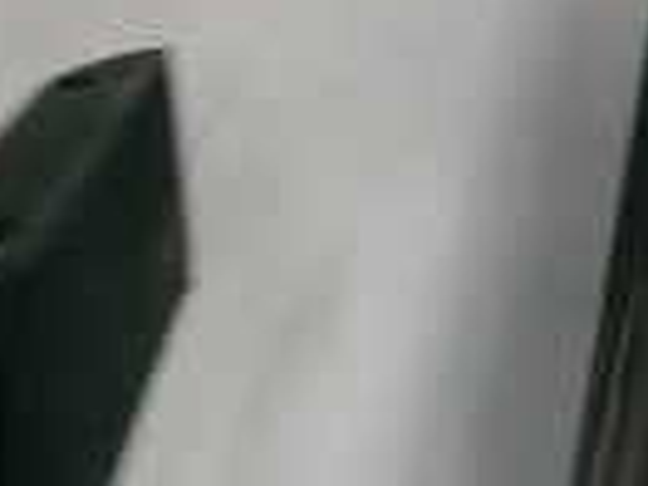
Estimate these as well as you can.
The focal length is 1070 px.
how much farther pixel [547, 189] is than pixel [22, 169] - 5.9in
estimated depth of pixel [375, 115] - 9.1in
Euclidean distance pixel [287, 459] to pixel [336, 483] - 0.4in
pixel [419, 301] depth value - 8.2in
d(pixel [22, 169], pixel [547, 189]) - 6.5in
closest to lens, pixel [27, 17] or pixel [336, 483] - Pixel [336, 483]
